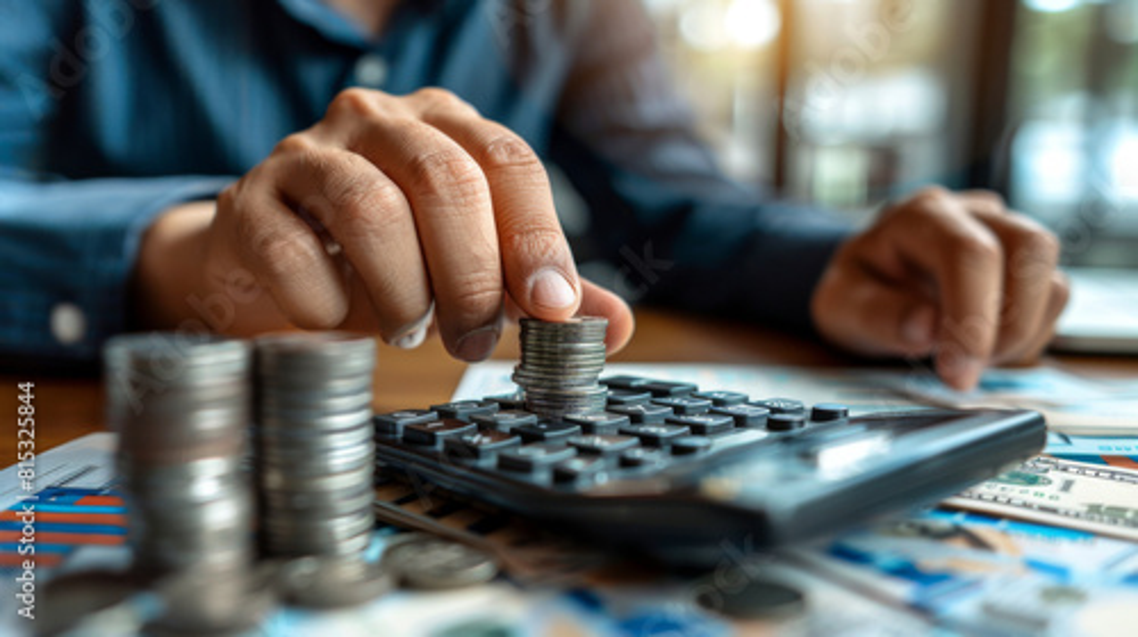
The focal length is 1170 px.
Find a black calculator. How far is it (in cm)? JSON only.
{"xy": [702, 462], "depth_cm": 25.2}
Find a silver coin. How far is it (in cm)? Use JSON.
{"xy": [438, 563], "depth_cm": 23.0}
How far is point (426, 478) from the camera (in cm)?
27.1
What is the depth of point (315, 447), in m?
0.232
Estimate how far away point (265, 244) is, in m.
0.347
